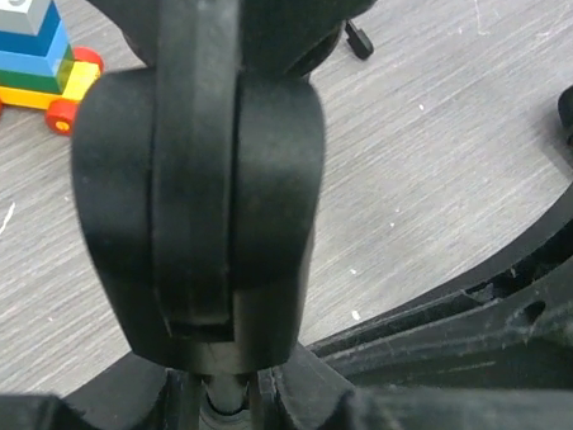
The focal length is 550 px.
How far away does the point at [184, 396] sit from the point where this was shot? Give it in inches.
3.4 inches.
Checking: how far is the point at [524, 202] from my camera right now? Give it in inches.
15.6 inches.
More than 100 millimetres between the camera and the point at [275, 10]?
No.
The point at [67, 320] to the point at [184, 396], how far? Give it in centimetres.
27.1 centimetres.
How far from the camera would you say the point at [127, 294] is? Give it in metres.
0.059 metres.
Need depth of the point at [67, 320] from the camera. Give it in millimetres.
327 millimetres.
